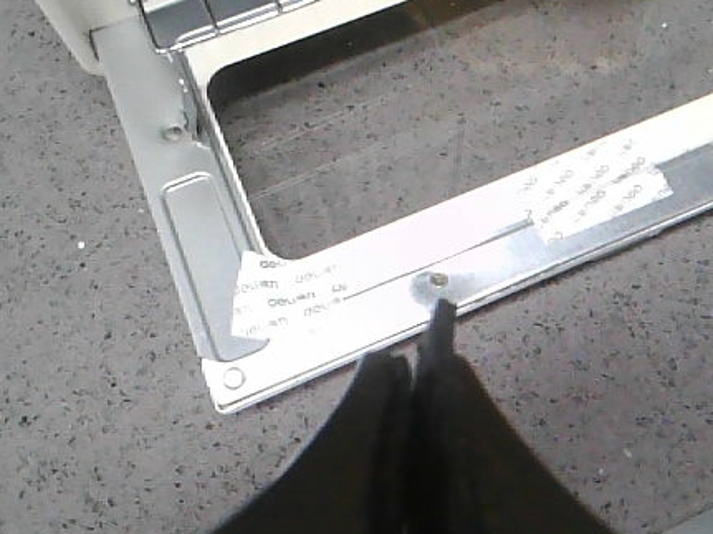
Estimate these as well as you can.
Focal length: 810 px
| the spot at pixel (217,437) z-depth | 300 mm |
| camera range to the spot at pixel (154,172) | 299 mm |
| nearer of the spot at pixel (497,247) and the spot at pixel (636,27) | The spot at pixel (497,247) |
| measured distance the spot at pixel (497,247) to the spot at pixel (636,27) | 142 mm |
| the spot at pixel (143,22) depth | 321 mm |
